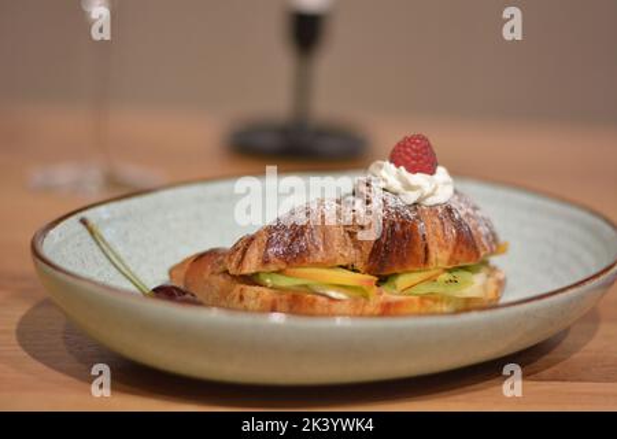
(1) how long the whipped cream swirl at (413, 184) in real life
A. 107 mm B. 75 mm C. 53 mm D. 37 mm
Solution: D
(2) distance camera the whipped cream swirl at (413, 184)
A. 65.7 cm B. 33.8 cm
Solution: A
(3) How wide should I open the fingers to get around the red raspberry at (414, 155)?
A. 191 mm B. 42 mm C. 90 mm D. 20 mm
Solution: D
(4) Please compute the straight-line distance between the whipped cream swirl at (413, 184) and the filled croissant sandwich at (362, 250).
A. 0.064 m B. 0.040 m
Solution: B
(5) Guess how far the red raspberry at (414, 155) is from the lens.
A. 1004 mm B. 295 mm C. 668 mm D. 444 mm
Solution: C
